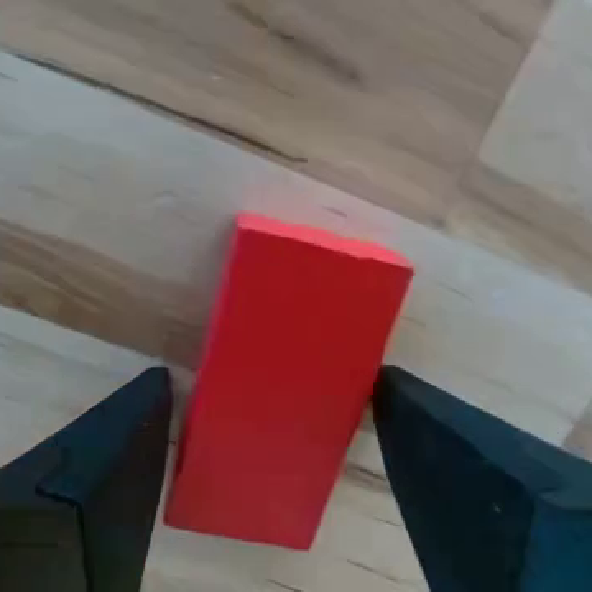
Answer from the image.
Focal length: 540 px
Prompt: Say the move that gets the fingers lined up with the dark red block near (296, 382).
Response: 0.1 cm to the right and 1.1 cm up should do it.

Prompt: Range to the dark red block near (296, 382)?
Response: Looks like 8.8 cm.

